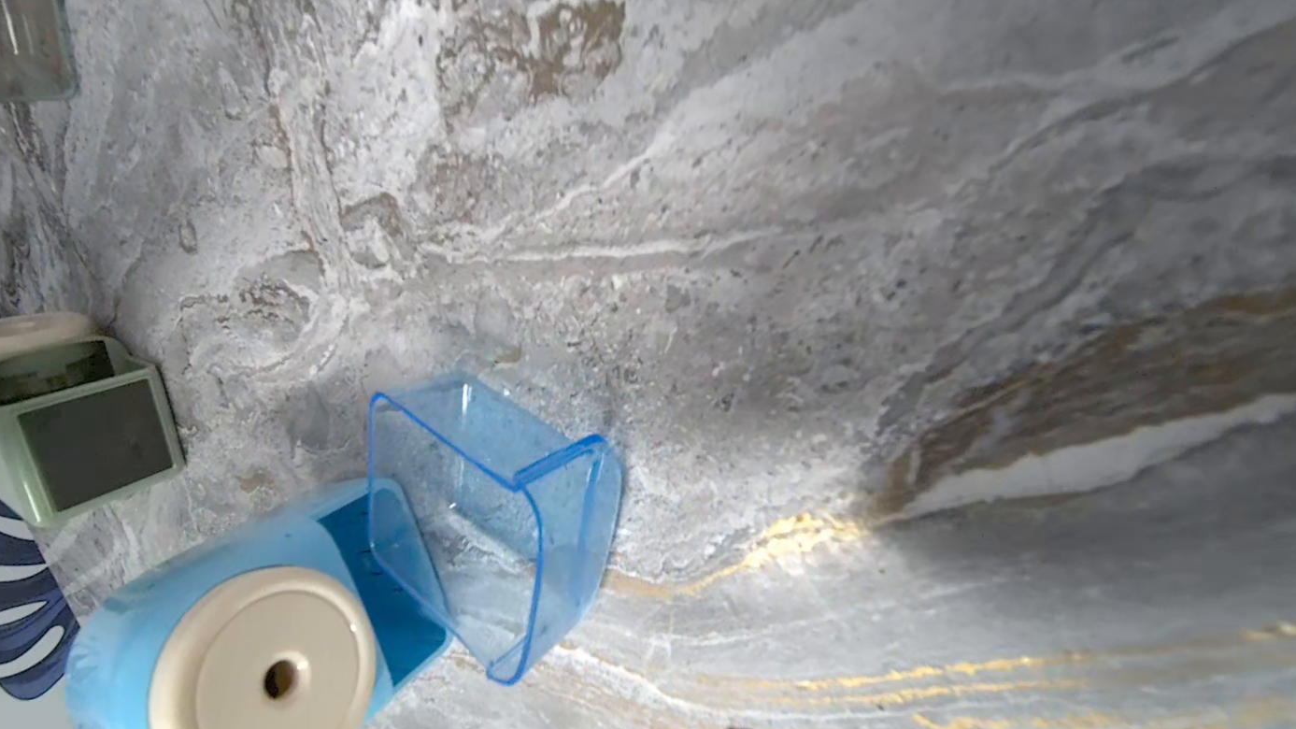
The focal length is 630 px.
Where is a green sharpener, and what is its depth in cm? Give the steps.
Pixel: (64, 411)
Endpoints: (41, 347), (94, 507)
Size in pixels = √((94 − 41)² + (507 − 347)²) = 169 px
Physical size ≈ 6.7 cm
Depth = focal length × physical size / size in pixels = 630 × 6.7 / 169 = 25.0 cm
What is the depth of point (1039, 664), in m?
0.11
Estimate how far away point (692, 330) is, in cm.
13.0
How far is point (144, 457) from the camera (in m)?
0.27
